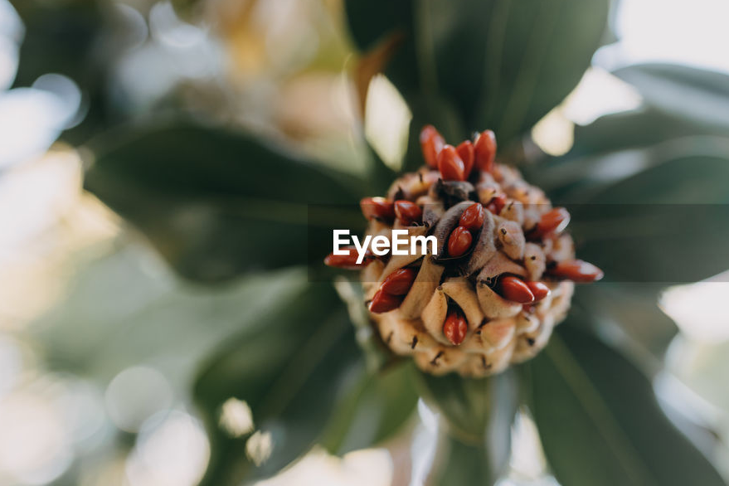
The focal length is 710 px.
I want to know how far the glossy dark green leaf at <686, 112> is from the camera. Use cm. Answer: 22.5
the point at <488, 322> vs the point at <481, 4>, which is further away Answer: point at <481, 4>
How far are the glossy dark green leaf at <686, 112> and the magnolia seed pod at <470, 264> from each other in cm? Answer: 9.7
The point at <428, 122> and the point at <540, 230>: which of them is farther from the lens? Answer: point at <428, 122>
